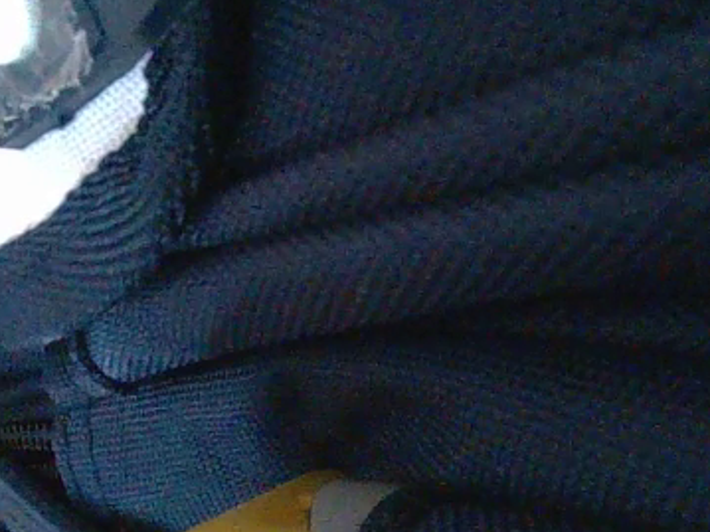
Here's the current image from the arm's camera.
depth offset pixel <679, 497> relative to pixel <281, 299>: -2.9 centimetres
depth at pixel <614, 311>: 6.2 centimetres
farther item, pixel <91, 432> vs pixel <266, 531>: Pixel <91, 432>
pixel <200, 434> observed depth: 11.0 centimetres
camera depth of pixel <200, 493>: 11.4 centimetres
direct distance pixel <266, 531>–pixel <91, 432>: 6.4 centimetres
